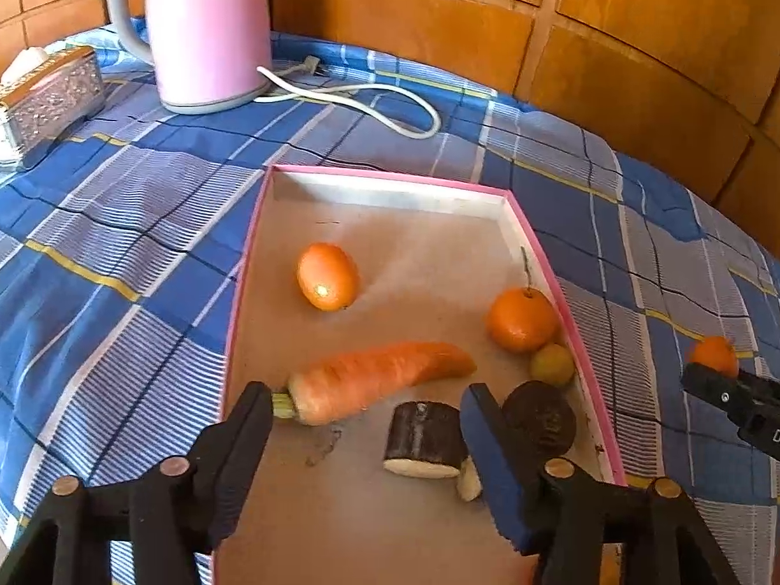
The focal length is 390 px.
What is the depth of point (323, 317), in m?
0.22
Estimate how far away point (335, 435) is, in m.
0.18
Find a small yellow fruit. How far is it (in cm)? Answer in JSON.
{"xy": [554, 366], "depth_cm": 20.1}
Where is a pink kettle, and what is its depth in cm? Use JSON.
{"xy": [207, 7], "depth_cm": 30.4}
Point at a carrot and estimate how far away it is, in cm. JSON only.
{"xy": [345, 383], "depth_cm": 16.6}
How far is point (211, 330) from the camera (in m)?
0.21
